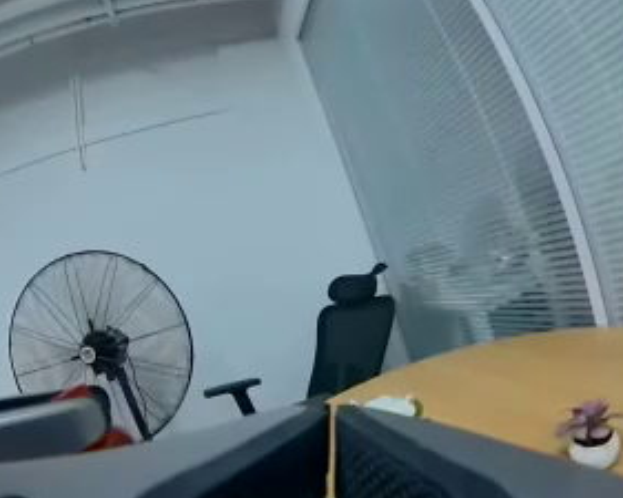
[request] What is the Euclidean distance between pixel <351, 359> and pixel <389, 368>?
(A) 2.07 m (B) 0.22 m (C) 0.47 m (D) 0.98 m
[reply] C
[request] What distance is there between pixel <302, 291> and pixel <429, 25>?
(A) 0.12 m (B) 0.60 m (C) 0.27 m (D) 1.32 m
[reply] D
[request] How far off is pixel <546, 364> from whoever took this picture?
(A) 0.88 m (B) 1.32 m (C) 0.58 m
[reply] C
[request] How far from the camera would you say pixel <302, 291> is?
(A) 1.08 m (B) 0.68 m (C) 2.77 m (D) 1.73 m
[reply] D
